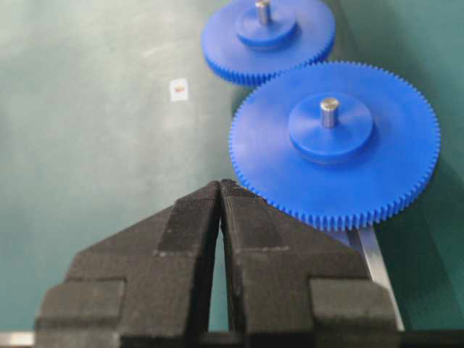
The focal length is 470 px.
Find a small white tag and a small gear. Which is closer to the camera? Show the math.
Small white tag: pixel (177, 86), depth ~ 47.3 cm
Small gear: pixel (254, 40), depth ~ 40.0 cm
Compare the depths: 40.0 < 47.3
Closer to the camera: small gear
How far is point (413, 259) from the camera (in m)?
0.327
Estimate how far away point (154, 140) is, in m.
0.436
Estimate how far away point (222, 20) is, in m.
0.438
